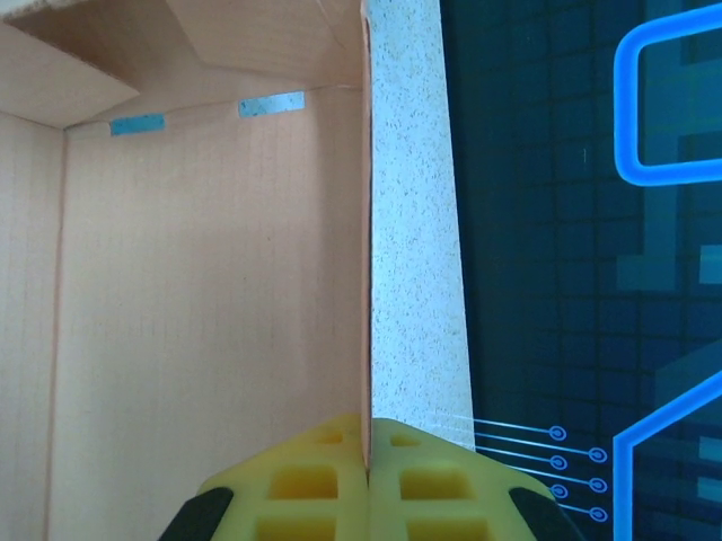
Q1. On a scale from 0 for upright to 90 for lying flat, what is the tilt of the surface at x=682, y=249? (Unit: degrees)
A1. 2

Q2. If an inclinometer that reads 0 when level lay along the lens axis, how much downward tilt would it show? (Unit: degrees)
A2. 32

